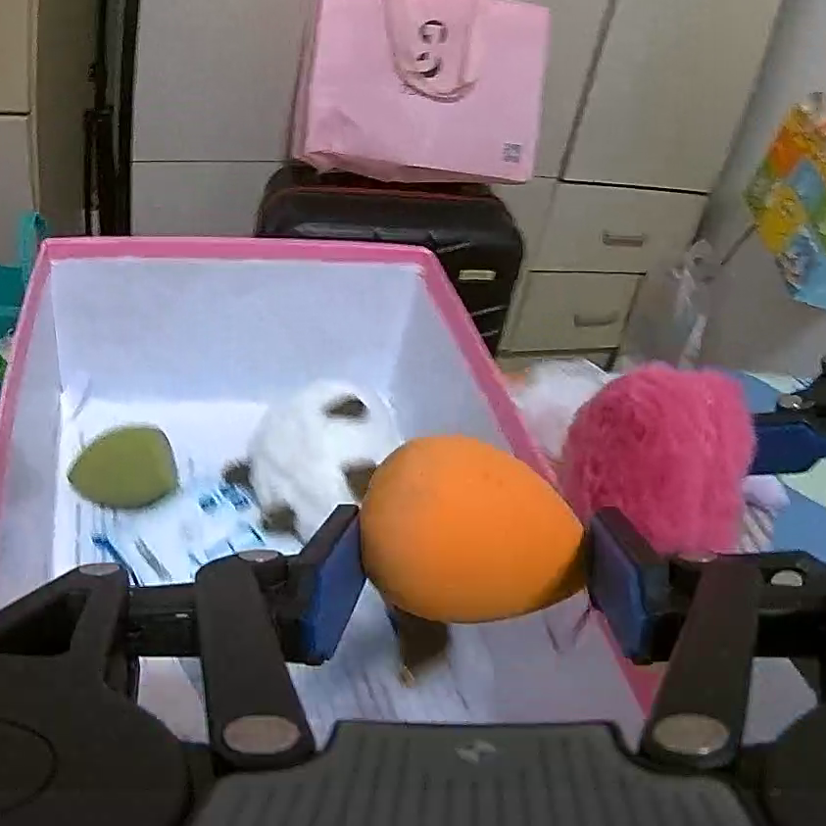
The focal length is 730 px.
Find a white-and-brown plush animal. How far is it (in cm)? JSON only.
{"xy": [313, 451], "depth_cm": 31.5}
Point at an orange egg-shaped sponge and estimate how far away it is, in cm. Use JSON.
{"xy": [470, 527], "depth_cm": 13.9}
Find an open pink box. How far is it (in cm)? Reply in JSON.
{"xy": [228, 254], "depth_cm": 35.1}
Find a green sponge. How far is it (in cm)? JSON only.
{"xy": [123, 466], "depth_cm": 31.5}
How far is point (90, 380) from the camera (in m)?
0.367
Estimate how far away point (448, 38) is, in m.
0.909
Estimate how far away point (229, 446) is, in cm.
38.5
